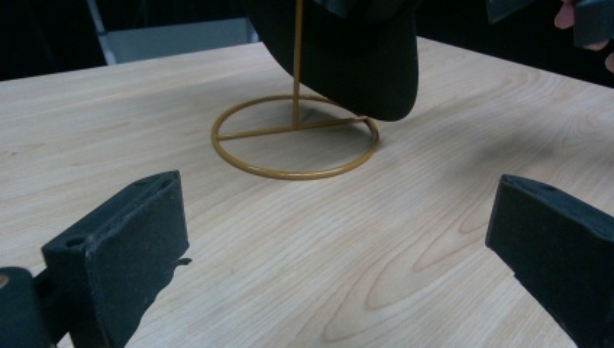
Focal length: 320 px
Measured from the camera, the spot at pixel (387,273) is 18.1 centimetres away.
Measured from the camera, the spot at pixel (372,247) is 19.6 centimetres away.
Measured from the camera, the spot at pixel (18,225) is 20.2 centimetres away.
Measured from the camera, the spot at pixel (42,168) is 25.1 centimetres away.
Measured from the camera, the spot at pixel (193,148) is 28.1 centimetres away.
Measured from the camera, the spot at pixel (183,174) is 24.9 centimetres away.
